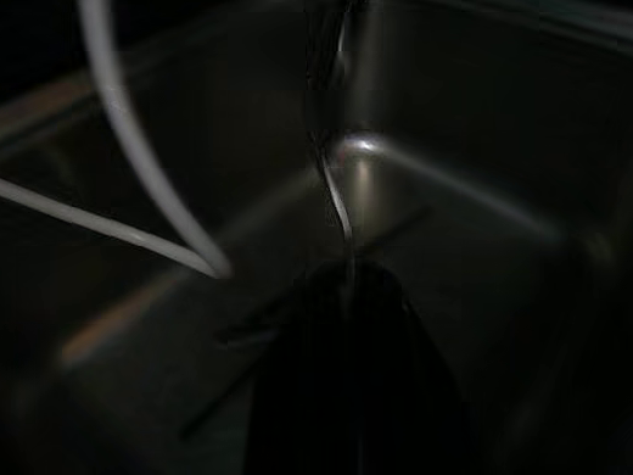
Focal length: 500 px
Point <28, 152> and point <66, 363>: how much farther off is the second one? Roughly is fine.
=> 0.11m
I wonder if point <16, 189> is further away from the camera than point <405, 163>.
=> no
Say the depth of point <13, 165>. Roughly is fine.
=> 0.28m
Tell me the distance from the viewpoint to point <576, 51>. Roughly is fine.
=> 0.35m
